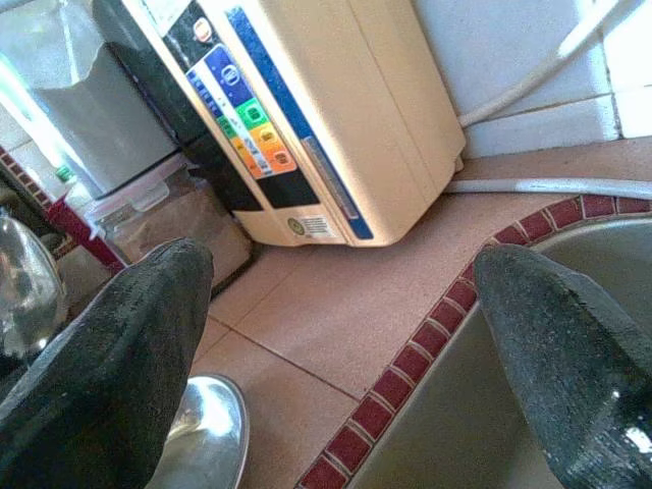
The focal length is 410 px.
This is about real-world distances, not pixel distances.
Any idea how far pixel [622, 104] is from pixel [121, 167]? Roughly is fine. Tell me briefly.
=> Measured point to point, pixel [622, 104] and pixel [121, 167] are 0.45m apart.
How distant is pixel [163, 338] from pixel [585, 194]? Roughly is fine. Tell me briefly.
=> Pixel [585, 194] and pixel [163, 338] are 0.29m apart.
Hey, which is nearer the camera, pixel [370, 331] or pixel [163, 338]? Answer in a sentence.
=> Between pixel [370, 331] and pixel [163, 338], the one that comes first in depth is pixel [163, 338].
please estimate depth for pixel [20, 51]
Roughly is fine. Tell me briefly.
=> The distance between the lens and pixel [20, 51] is 0.37m.
